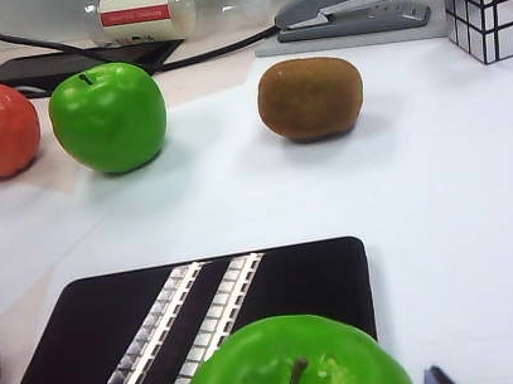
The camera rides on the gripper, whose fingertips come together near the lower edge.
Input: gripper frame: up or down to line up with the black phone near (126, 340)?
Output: Go down.
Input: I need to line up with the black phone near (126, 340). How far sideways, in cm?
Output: My estimate is 5.4 centimetres left.
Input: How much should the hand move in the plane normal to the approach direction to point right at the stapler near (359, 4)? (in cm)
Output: Move the gripper 9.2 centimetres right and 6.9 centimetres down.
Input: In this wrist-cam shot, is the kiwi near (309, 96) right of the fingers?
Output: Yes
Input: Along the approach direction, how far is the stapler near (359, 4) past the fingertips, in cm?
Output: Around 42.6 centimetres forward.
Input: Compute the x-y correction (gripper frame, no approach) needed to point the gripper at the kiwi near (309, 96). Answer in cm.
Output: To center the kiwi near (309, 96) on the tool axis, the gripper moves 3.9 centimetres right and 7.8 centimetres down.
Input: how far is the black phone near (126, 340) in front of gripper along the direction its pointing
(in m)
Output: Roughly 0.123 metres ahead of the tips.
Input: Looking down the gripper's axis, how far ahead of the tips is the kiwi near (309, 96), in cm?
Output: Still 26.4 centimetres.
